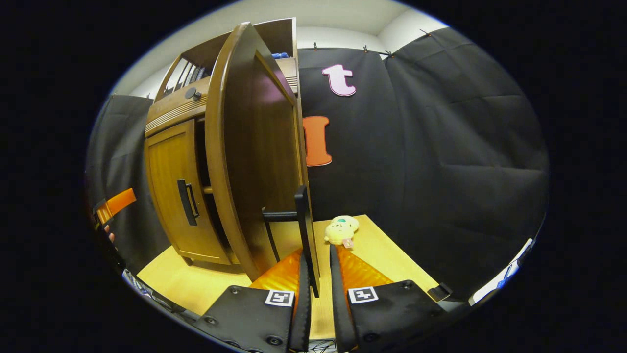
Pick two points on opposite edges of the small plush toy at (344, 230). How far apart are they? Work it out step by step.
Actual size: about 11.0 cm
Endpoints: (327, 225), (354, 234)
Size in pixels = sqrt((354 - 327)^2 + (234 - 225)^2) = 28 px
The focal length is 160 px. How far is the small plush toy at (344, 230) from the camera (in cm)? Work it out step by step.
Depth = focal length * actual size / size in pixels = 160 * 11.0 / 28 = 62.9 cm
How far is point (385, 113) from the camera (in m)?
0.758
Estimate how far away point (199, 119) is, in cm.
27.6
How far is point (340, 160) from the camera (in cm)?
79.7
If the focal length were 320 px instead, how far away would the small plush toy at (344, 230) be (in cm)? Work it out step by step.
Depth = focal length * actual size / size in pixels = 320 * 11.0 / 28 = 125.7 cm
